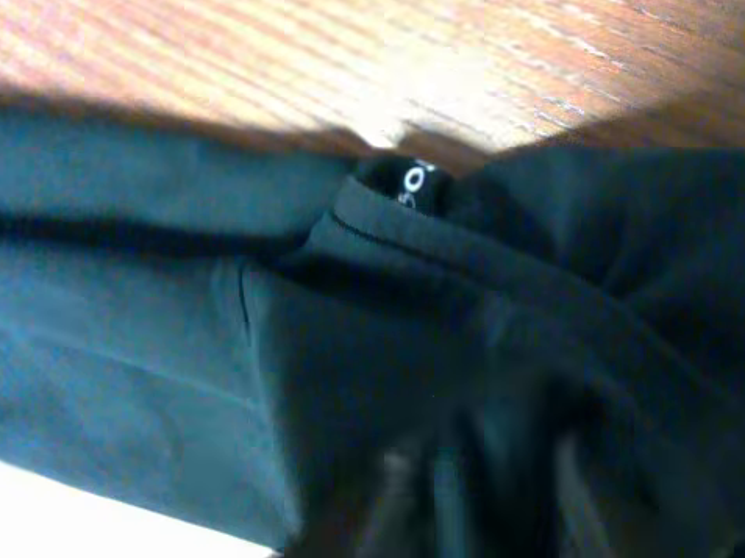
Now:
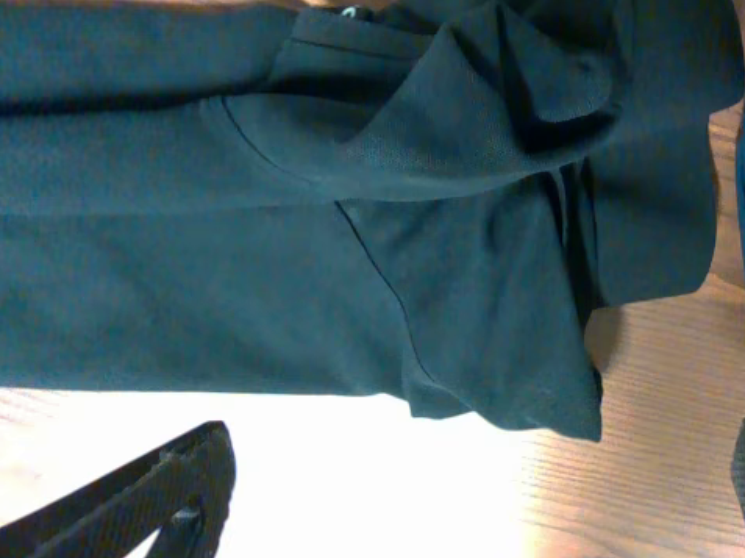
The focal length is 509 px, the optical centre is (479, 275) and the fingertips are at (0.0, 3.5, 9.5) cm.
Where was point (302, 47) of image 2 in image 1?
[341, 231]
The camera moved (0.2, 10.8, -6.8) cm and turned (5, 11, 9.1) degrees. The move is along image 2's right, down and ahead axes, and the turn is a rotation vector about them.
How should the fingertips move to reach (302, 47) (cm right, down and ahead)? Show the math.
Match in image 1: (341, 231)
Lens distortion: small
Without the rotation = (341, 231) rotated by (-5, -11, -9.1) degrees = (227, 306)
Shift in y = 306 - 47 = 259 px
Pixels from centre = 306 - 275 = 31 px
Depth = (focal length · move down - pixels from centre · move ahead) / shift = (509 · 10.8 - 31 · (-6.8)) / 259 = (5497.2 - (-210.8)) / 259 = 5708 / 259 = 22.0 cm
Right of the camera = (x - centre x) · depth / focal length = (302 - 479) · 22.0 / 509 = -7.7 cm
Down from the camera = (y - centre y) · depth / focal length = (47 - 275) · 22.0 / 509 = -9.9 cm
Offset = (right, down, depth) - fingertips = (-7.7, -9.9, 22.0) - (0.0, 3.5, 9.5) = (-7.7, -13.4, 12.5) cm
Would the fingertips close on that exact spot? no
